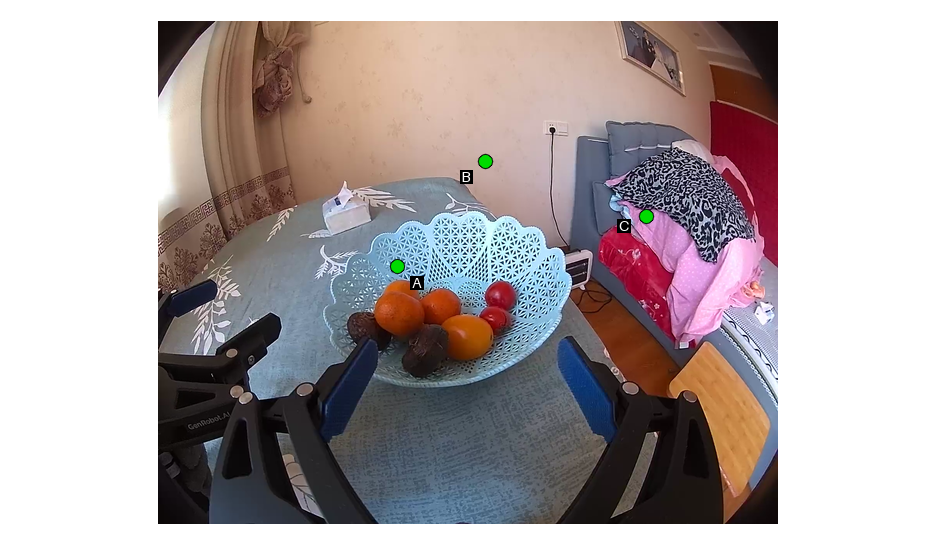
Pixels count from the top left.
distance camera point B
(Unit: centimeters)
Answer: 120.4
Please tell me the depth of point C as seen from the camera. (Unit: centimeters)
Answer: 92.9
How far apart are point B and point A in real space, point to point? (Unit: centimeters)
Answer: 113.4
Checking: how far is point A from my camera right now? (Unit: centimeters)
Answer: 27.0
